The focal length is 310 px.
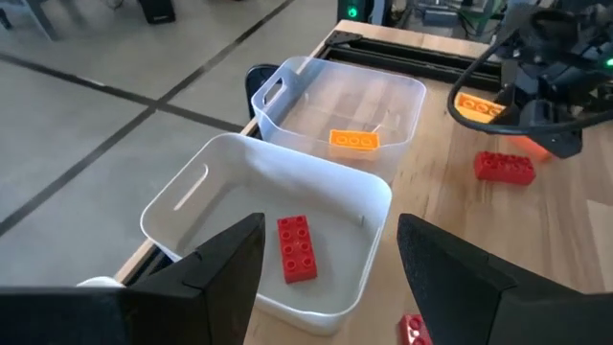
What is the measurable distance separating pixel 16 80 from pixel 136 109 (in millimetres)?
1004

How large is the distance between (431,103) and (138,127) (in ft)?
5.744

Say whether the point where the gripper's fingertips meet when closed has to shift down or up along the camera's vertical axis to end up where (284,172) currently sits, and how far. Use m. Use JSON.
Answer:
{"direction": "up", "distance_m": 0.023}

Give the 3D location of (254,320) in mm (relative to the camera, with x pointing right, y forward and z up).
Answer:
(-49, 279, -131)

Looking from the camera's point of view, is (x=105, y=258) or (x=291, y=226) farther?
(x=105, y=258)

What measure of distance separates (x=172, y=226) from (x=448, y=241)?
27.4cm

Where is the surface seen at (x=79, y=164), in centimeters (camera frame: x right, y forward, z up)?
(-118.3, 158.9, 5.7)

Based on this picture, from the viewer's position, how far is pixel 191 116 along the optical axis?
185.1 centimetres

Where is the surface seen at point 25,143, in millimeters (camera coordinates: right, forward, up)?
(-1570, 1701, 178)

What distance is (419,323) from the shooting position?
25.9 cm

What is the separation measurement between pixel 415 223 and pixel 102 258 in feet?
4.813

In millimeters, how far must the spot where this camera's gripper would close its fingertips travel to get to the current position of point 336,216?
237

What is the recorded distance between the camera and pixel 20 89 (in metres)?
2.037

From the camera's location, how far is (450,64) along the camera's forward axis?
55.7cm

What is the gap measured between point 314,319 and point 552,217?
1.002ft

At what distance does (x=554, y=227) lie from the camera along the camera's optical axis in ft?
1.116

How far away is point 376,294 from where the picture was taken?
29.3 centimetres

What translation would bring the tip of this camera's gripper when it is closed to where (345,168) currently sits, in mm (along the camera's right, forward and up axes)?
(24, 183, 26)

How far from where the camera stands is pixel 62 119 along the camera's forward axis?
6.020ft

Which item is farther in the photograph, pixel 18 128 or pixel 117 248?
pixel 18 128

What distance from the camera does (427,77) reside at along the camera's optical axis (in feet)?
1.778

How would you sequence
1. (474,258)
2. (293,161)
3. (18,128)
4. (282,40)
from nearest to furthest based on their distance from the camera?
(474,258)
(293,161)
(18,128)
(282,40)

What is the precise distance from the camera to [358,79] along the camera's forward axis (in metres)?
0.441

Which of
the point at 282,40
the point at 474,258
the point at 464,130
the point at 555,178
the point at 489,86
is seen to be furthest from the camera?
the point at 282,40

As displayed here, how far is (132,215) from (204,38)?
172.7 centimetres

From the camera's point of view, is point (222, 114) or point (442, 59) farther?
point (222, 114)

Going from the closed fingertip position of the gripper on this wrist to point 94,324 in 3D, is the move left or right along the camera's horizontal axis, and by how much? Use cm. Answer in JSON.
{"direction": "left", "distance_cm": 3.5}
